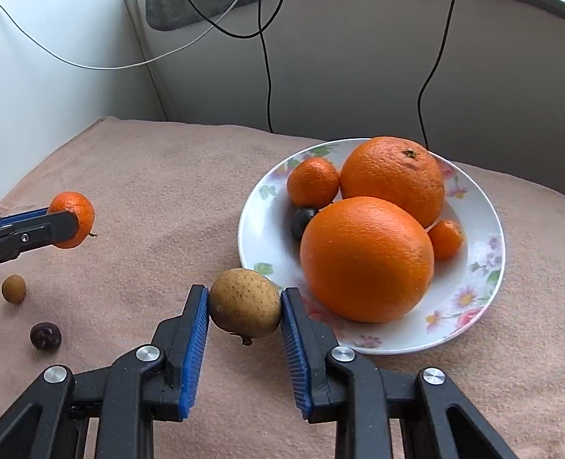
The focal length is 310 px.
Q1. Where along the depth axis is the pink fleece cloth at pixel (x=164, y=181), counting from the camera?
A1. 295 mm

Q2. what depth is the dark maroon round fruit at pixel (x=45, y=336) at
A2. 164 mm

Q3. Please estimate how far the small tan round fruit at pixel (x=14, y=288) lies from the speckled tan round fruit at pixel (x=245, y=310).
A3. 242 mm

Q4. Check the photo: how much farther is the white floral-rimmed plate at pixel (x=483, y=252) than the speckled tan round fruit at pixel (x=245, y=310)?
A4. 62 mm

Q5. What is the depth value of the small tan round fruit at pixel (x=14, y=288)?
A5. 195 mm

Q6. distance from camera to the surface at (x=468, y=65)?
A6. 295 mm

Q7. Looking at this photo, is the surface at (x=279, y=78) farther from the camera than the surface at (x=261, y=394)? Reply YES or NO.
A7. YES

